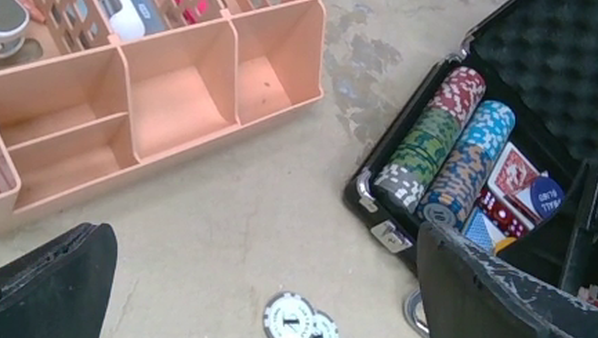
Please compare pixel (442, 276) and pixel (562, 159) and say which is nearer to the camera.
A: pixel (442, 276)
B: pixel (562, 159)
A
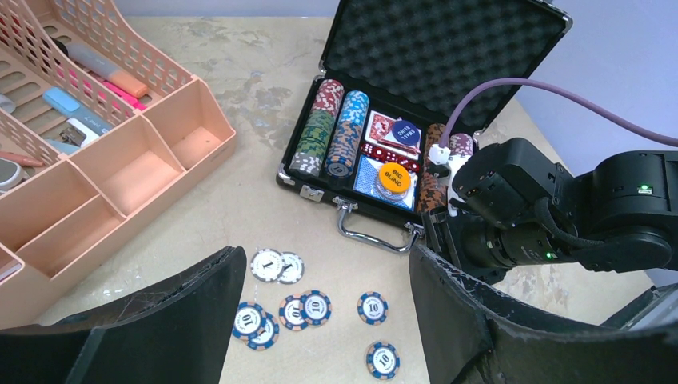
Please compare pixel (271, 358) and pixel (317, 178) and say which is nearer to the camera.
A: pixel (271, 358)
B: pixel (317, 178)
A
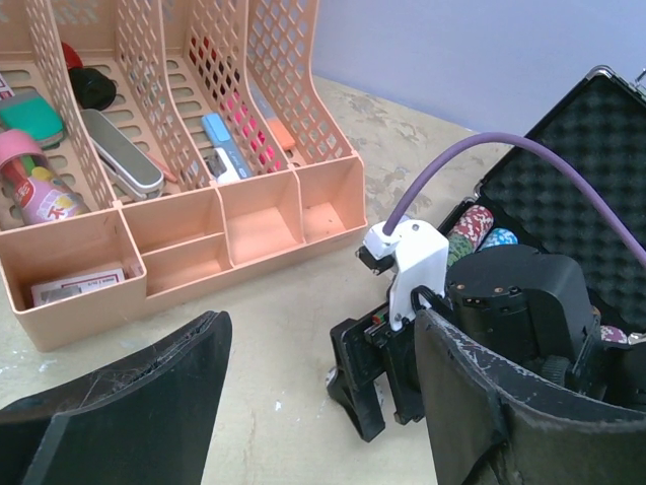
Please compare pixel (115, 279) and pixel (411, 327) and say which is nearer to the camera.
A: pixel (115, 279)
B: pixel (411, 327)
B
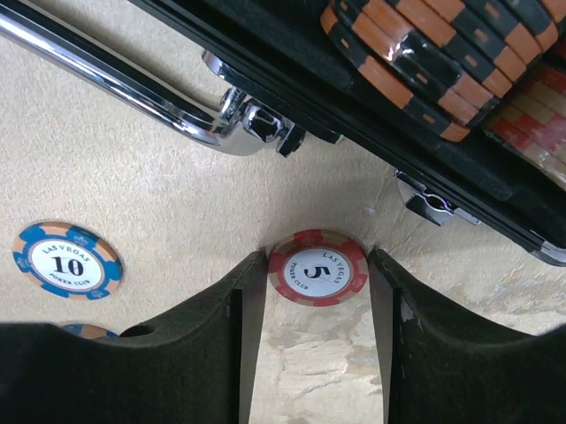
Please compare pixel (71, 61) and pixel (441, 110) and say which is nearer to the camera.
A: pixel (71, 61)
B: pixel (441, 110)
B
